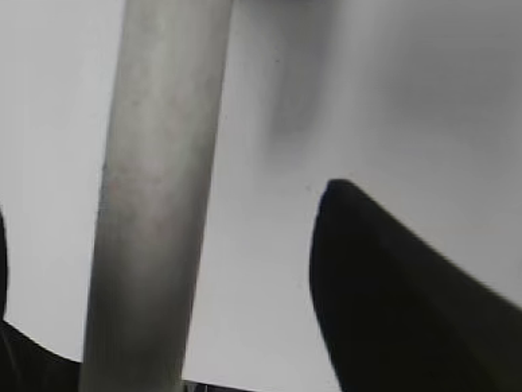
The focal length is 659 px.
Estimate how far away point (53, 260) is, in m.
0.294
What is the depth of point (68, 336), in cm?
30.9
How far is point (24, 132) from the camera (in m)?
0.272
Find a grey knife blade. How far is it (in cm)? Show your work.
Location: (164, 142)
Opposite edges: (110, 116), (217, 129)
Span in the image = sqrt((217 - 110)^2 + (129 - 116)^2) = 108 px
Real span ≈ 1.8 cm
Depth = focal length * real span / span in the image = 659 * 1.8 / 108 = 11.0 cm
